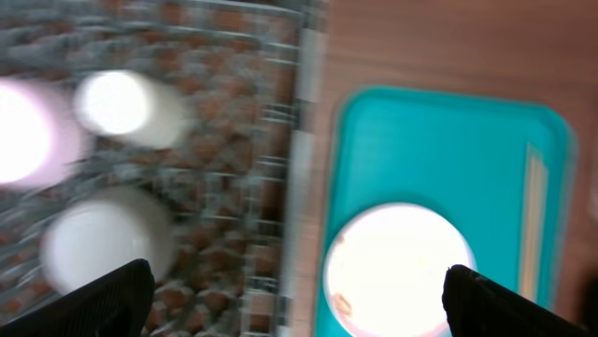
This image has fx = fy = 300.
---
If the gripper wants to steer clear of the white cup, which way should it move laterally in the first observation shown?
right
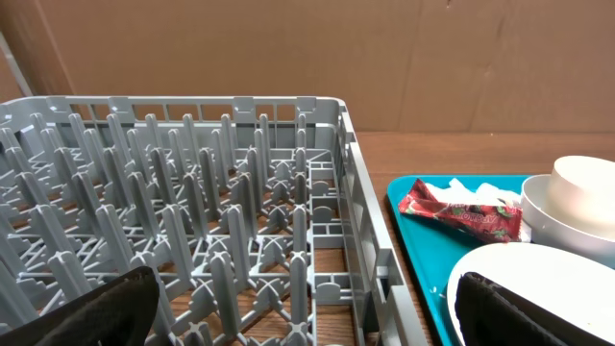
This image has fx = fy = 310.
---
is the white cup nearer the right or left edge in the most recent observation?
right
